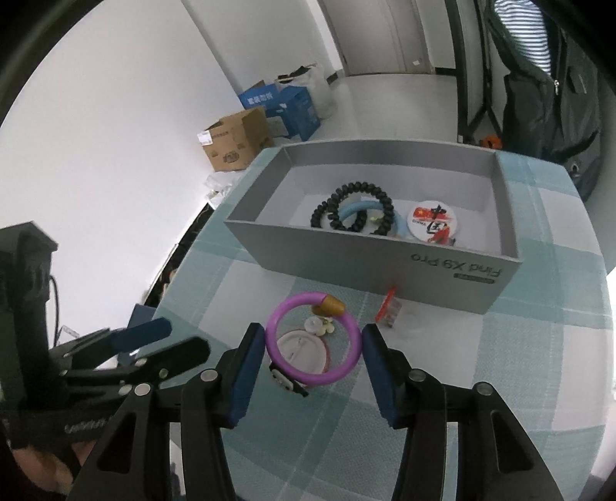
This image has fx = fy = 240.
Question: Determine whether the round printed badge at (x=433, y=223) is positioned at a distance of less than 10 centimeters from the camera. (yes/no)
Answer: no

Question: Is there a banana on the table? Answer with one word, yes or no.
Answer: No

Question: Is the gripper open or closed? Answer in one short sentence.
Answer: The gripper is open, with its two fingers apart.

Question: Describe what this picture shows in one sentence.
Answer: A black gripper with a purple ring at its fingertips is over a table with a blue and white checked cloth, where a grey open box holds black coiled bands and other small items.

